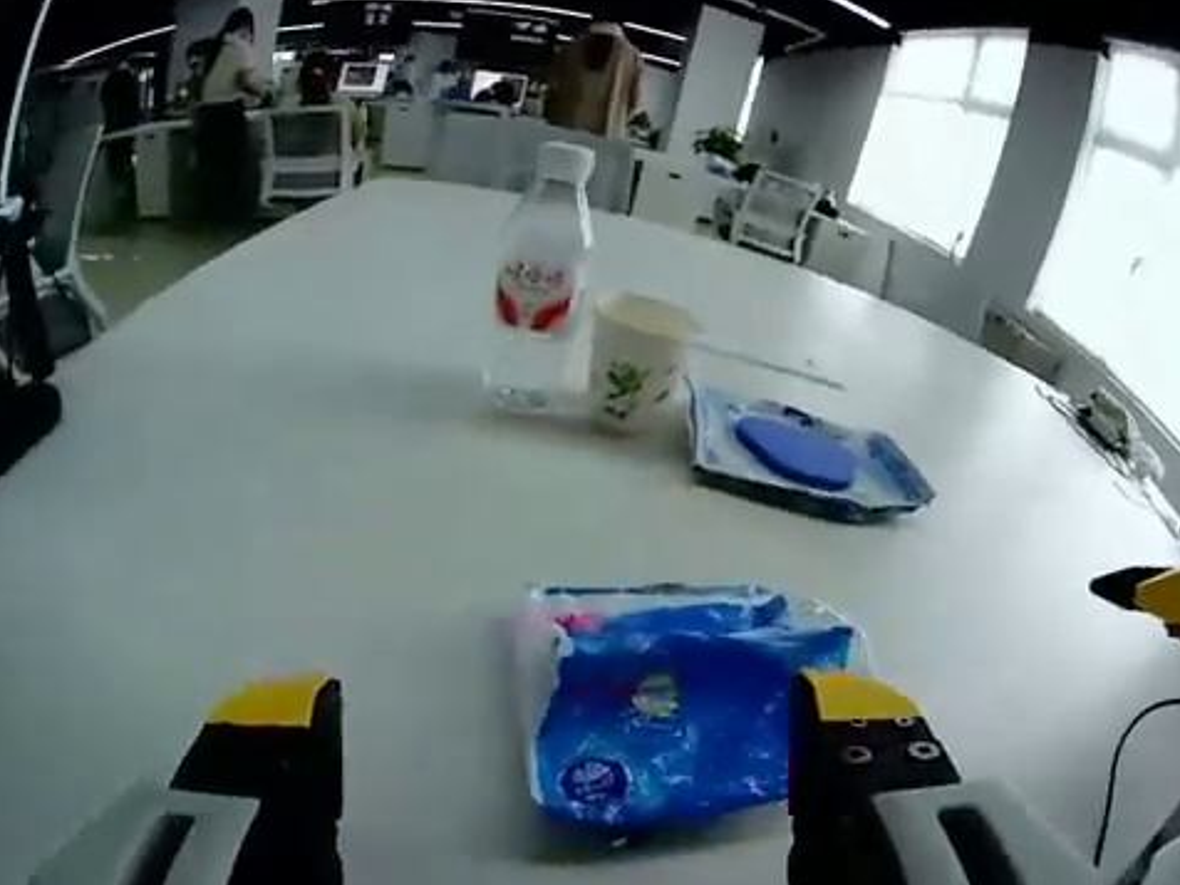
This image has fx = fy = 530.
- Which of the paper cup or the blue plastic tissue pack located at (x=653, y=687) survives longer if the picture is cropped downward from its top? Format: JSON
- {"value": "the blue plastic tissue pack"}
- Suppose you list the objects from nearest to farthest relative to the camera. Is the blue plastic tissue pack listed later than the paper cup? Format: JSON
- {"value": "no"}
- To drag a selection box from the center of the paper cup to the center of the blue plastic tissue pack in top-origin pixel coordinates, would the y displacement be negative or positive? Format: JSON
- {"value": "positive"}
